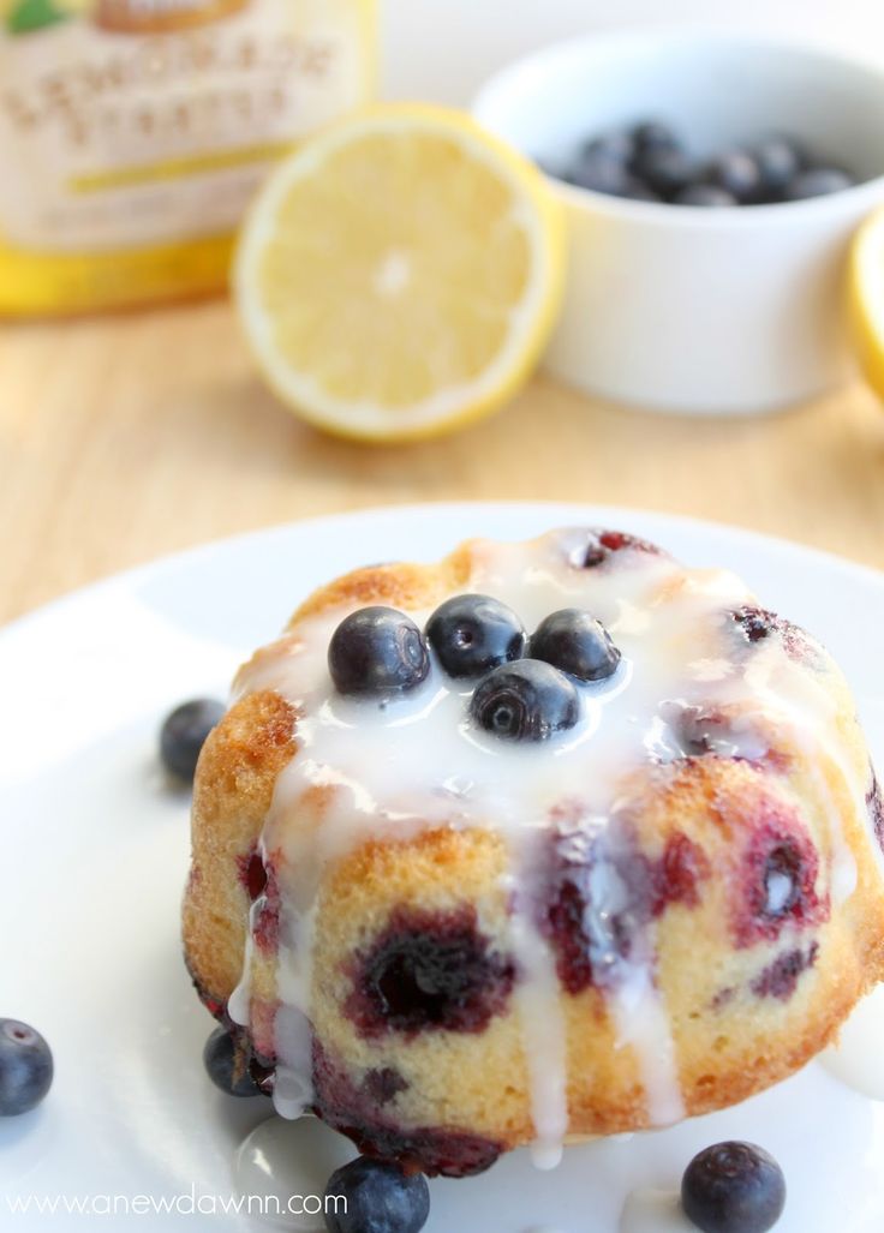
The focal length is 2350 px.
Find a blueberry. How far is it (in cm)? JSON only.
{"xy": [525, 701], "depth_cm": 27.5}
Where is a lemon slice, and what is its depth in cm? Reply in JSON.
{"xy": [400, 274], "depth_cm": 44.6}
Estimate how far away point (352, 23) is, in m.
0.477
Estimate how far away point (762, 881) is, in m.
0.271
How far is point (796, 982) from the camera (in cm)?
27.4
